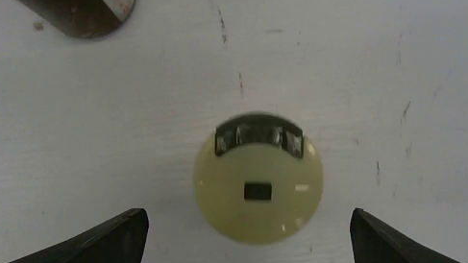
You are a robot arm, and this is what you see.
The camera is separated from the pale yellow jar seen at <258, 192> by 13 centimeters.
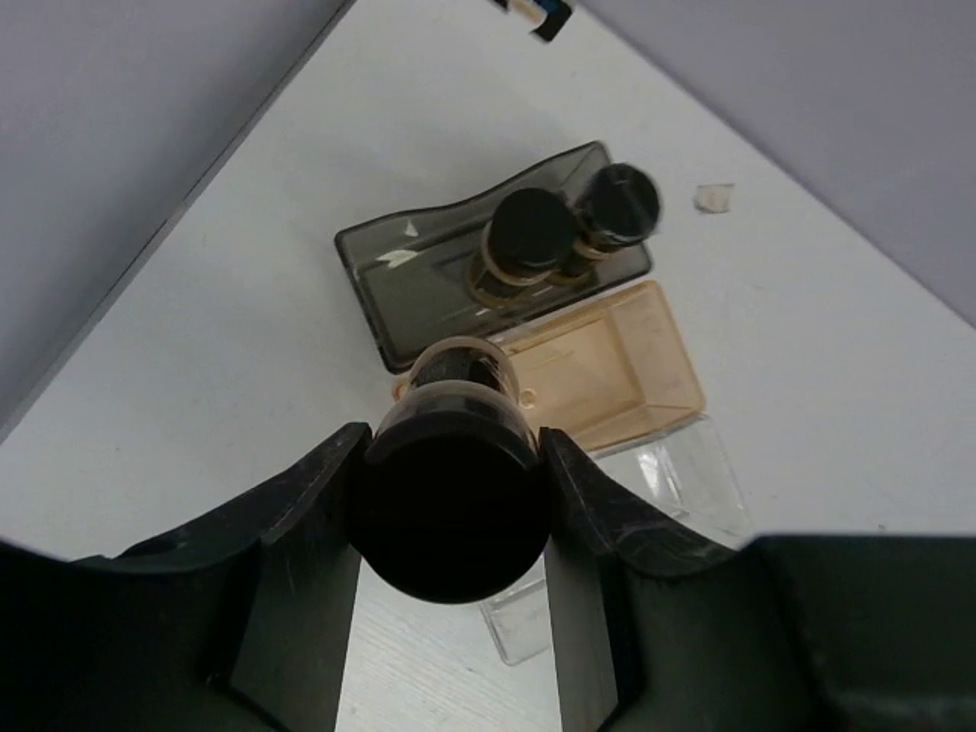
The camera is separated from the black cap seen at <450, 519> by 12 centimeters.
